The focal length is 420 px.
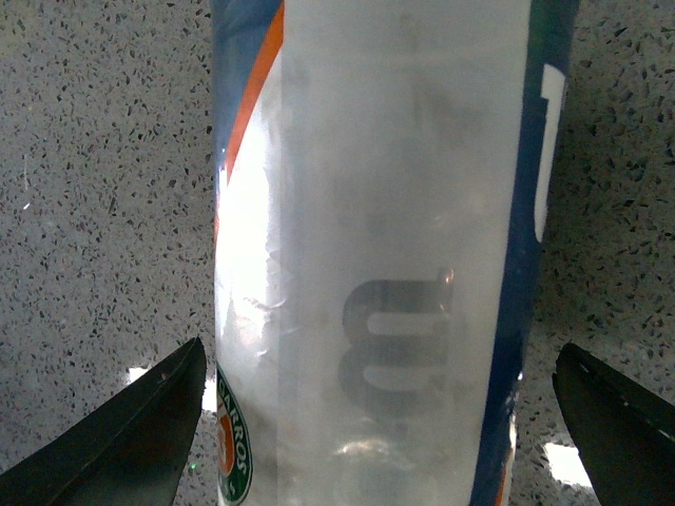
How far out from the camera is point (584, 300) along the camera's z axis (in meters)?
0.119

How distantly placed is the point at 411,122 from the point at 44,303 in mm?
194

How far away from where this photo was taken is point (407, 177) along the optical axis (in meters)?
0.065

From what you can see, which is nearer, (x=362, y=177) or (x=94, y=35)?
(x=362, y=177)

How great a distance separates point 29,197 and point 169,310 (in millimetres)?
85

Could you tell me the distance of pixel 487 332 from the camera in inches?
2.84

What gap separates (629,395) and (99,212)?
18.3 cm

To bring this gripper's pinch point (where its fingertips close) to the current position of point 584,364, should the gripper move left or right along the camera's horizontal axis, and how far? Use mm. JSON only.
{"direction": "right", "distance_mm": 45}

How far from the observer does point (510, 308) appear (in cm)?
7.3

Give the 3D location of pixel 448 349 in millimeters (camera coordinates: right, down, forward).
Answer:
(19, 15, 70)

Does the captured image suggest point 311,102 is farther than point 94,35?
No

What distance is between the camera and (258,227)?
0.072m

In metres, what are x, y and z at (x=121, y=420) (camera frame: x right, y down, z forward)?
(-0.037, 0.027, 0.071)

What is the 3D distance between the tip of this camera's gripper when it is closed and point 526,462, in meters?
0.072

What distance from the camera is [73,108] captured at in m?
0.167

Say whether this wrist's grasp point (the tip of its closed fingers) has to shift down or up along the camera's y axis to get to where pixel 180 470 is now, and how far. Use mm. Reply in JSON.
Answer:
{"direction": "down", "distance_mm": 23}

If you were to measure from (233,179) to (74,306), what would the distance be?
0.485 ft

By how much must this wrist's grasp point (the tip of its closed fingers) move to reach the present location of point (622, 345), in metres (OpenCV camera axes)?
(0.073, 0.002, 0.017)

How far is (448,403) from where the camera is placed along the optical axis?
0.237 feet

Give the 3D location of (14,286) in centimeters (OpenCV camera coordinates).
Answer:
(-15.0, 1.3, 19.2)

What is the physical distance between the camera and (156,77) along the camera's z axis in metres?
0.153

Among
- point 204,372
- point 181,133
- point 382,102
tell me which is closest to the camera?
point 382,102

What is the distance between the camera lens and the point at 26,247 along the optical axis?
0.186 meters

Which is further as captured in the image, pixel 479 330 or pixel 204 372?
pixel 204 372

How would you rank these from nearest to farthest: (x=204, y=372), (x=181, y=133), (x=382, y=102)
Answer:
(x=382, y=102) → (x=204, y=372) → (x=181, y=133)

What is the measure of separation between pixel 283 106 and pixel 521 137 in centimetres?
3.9

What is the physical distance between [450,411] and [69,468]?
2.37 inches
